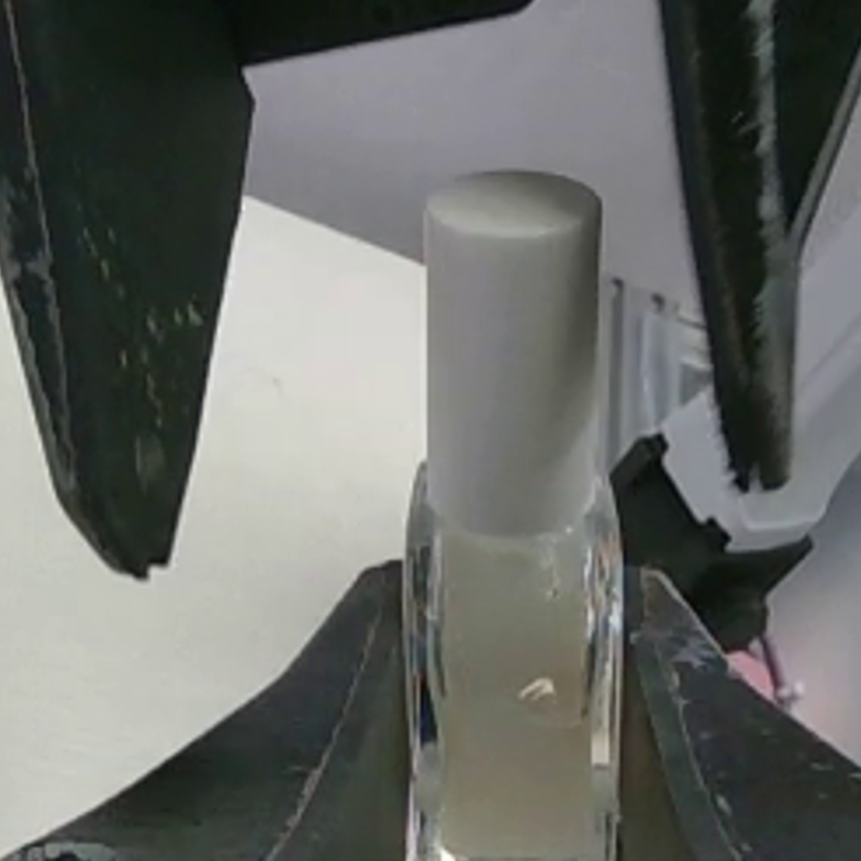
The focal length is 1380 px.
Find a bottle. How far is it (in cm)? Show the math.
Pixel: (512, 523)
Opposite edges: (411, 528), (617, 528)
Size in the image = 617 - 411 = 206 px
Physical size ≈ 2.0 cm
Depth = focal length · physical size / size in the image = 1380 · 2.0 / 206 = 13.4 cm
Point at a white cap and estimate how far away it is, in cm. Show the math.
Pixel: (512, 243)
Opposite edges: (512, 173), (512, 533)
Size in the image = 533 - 173 = 360 px
Physical size ≈ 3.3 cm
Depth = focal length · physical size / size in the image = 1380 · 3.3 / 360 = 12.7 cm
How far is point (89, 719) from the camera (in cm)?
55.4
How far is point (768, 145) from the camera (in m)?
0.110
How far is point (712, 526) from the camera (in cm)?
56.3
